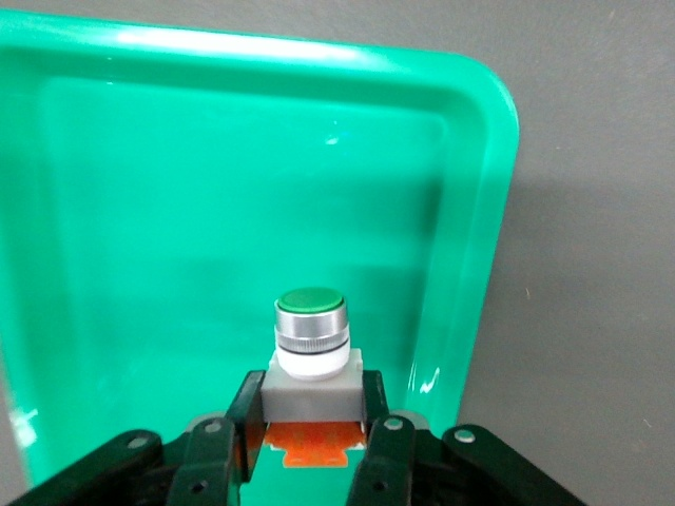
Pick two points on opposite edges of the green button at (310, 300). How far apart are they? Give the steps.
True size ≈ 2.4 cm
Edges: (278, 303), (342, 298)
Size in the image = sqrt((342 - 278)^2 + (303 - 298)^2) = 64 px
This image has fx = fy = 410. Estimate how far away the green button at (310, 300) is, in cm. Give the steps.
Distance = focal length * true size / size in the image = 410 * 2.4 / 64 = 15.4 cm
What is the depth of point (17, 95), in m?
0.20
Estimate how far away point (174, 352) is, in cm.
26.2
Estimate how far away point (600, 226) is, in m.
0.23
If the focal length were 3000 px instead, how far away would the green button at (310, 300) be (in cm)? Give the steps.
Distance = focal length * true size / size in the image = 3000 * 2.4 / 64 = 112.5 cm
